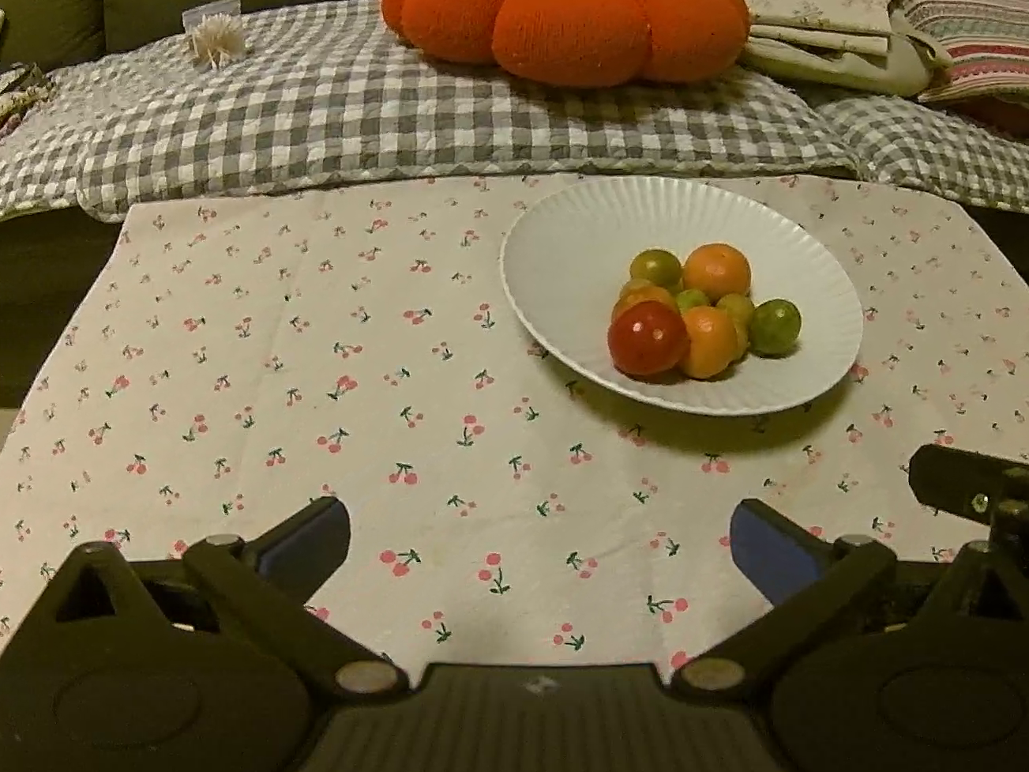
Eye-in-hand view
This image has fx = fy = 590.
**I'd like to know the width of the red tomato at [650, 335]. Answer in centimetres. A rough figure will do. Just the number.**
4

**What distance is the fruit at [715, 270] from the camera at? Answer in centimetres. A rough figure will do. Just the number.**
33

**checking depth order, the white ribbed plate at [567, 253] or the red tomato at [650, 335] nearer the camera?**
red tomato

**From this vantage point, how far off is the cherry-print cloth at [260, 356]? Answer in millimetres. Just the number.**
318

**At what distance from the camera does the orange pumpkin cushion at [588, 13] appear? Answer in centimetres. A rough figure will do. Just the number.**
41

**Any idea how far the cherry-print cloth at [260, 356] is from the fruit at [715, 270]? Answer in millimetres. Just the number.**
272

